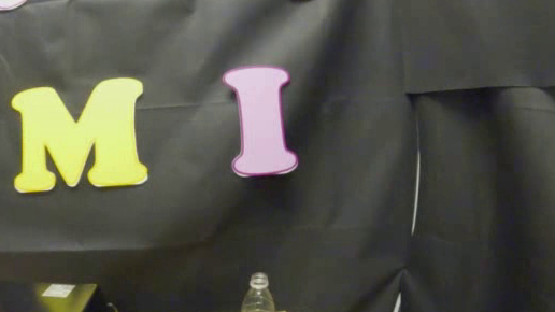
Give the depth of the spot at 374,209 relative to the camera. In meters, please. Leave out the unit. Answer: 0.885
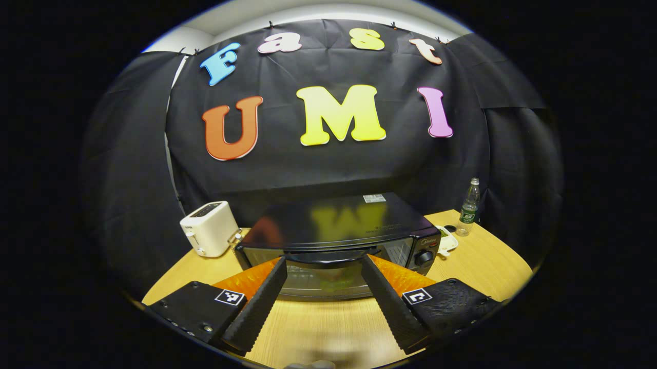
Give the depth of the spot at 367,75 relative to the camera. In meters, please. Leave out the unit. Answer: 0.527
